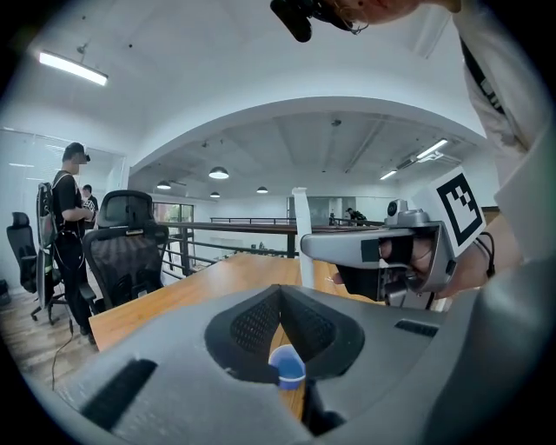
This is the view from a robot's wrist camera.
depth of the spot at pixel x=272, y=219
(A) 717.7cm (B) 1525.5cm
(A)
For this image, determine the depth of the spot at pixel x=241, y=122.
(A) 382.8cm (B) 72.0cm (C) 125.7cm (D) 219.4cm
(C)
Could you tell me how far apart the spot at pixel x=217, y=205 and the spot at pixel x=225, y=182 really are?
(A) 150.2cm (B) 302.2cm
(A)
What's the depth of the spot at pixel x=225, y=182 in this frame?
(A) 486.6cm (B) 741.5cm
(B)
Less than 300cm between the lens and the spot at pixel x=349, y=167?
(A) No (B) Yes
(A)
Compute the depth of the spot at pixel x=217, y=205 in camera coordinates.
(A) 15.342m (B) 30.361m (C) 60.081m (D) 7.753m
(D)
